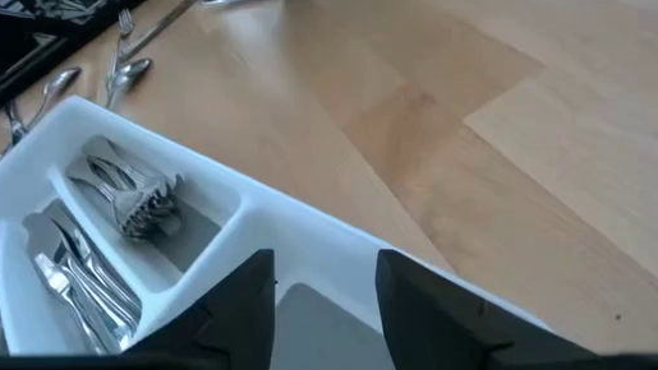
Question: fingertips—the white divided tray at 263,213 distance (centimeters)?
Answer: 6.6cm

